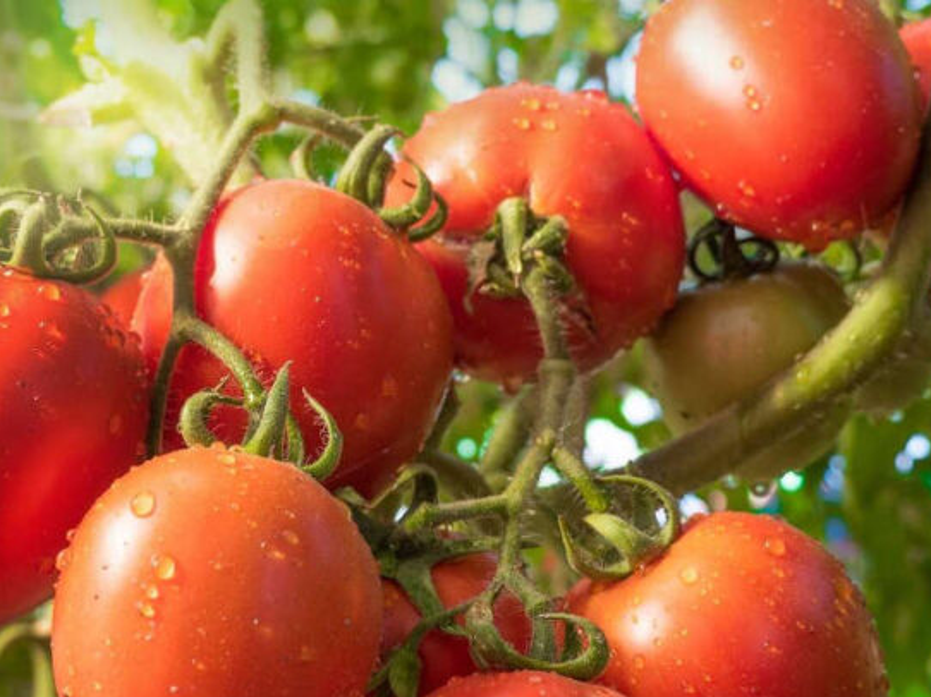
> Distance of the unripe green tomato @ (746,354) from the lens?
15 inches.
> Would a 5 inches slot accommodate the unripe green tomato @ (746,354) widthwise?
Yes.
